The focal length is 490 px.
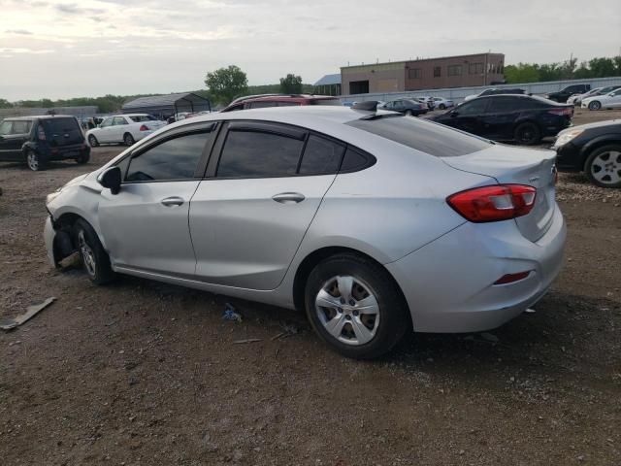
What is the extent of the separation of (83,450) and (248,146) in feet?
7.12

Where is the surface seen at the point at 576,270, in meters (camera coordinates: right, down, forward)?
(2.47, 0.35, 4.53)

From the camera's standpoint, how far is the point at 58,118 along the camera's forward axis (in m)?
15.1

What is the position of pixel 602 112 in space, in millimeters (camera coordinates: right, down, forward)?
(18184, -7534, 30438)

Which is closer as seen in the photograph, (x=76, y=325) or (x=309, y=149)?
(x=309, y=149)

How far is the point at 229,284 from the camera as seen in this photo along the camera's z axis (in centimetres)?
366

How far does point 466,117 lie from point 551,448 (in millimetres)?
12681

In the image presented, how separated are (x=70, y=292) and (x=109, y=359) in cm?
158

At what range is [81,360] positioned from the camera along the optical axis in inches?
137

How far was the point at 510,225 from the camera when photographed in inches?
108

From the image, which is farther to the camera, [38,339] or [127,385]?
[38,339]

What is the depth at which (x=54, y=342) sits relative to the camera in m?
3.78

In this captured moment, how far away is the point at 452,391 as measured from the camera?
288 cm

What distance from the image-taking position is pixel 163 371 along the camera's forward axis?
3283 mm

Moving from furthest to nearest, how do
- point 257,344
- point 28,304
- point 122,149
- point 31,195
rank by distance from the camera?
point 122,149, point 31,195, point 28,304, point 257,344

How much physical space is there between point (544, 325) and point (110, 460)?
9.67ft

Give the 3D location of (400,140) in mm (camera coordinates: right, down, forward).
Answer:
(582, -600, 3162)

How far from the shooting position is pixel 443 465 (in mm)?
2328

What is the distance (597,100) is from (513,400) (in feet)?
117

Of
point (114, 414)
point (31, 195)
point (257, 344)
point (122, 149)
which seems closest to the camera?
point (114, 414)

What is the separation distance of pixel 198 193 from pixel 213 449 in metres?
1.85

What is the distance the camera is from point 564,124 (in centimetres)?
1324

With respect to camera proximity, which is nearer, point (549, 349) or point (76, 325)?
point (549, 349)
